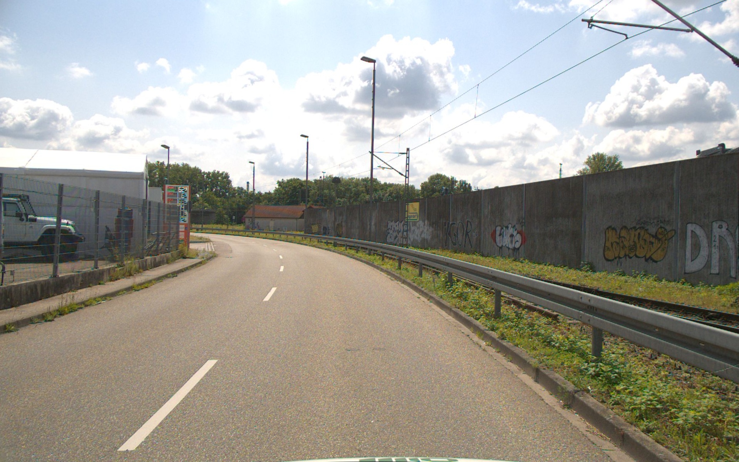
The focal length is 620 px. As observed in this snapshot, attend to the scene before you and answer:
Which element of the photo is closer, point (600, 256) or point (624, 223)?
point (624, 223)

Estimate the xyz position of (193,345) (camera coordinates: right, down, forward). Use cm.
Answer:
(-232, 143, 789)

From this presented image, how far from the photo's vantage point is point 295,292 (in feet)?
46.2

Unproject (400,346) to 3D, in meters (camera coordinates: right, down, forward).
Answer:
(0.31, 1.43, 7.85)

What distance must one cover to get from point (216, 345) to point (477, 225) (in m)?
33.1

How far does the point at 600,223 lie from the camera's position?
26.1 m

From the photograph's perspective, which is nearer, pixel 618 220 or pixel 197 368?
pixel 197 368

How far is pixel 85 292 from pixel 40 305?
82.0 inches

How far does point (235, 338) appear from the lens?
8235 mm

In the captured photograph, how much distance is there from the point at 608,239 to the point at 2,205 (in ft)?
71.1

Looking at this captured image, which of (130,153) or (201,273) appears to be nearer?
(201,273)

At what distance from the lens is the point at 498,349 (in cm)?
766

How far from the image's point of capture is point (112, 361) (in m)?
6.85

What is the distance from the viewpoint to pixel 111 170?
73.9 ft

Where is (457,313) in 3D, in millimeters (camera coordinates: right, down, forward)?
(1409, 1416, 10717)

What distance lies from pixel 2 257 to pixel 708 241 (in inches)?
770

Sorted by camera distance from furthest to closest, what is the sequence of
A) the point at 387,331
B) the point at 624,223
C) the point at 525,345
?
the point at 624,223
the point at 387,331
the point at 525,345

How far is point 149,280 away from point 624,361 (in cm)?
1288

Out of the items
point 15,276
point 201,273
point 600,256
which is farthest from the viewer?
point 600,256

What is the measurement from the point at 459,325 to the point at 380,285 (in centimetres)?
634

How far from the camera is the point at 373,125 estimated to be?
3350 centimetres

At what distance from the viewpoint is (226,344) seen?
7.85 m

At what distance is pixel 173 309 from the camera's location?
11237 mm
